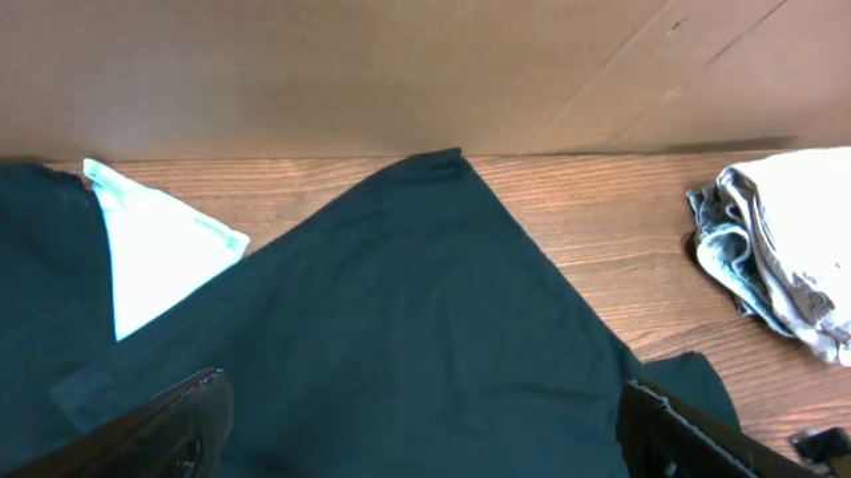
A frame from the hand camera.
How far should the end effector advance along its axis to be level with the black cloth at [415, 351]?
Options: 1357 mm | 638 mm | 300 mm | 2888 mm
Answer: 300 mm
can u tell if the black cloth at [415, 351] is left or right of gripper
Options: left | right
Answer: left
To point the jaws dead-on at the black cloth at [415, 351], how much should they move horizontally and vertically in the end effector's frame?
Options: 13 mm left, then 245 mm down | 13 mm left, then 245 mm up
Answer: 13 mm left, then 245 mm down
